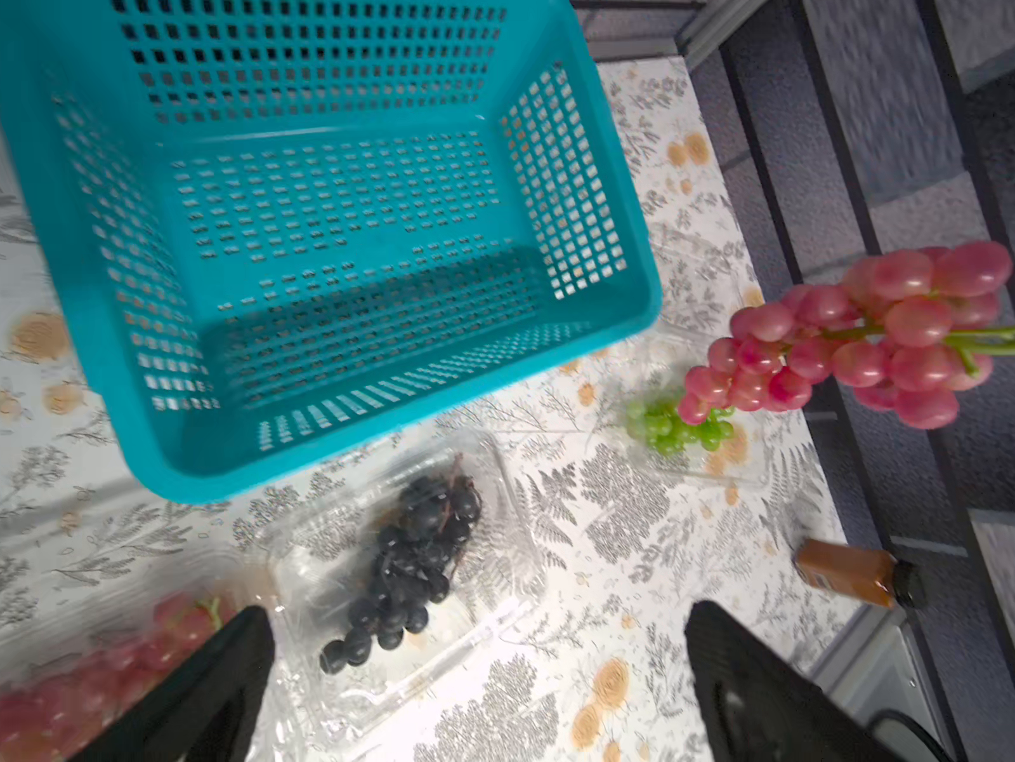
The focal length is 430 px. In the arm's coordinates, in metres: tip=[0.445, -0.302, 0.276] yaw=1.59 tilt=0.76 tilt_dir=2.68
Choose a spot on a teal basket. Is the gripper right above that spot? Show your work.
Teal basket: pixel (330, 194)
Where the gripper would land: (338, 513)
Error right in the image ~ -0.021 m
Error up in the image ~ 0.231 m
Image right, in the arm's axes = (cos(yaw), sin(yaw)) = (cos(1.59), sin(1.59)) = (-0.019, 1.000)
Image up, in the arm's axes = (-sin(yaw), cos(yaw)) = (-1.000, -0.019)
Move = error right * image right + error up * image up = -0.021 * (-0.019, 1.000) + 0.231 * (-1.000, -0.019) = (-0.231, -0.025) m
New position = tip + move = (0.445, -0.302) + (-0.231, -0.025) = (0.214, -0.327) m
Distance to move = sqrt((-0.231)**2 + (-0.025)**2) = 0.232 m
Lined up (within 0.02 m)? 0.232 >= 0.02, so no
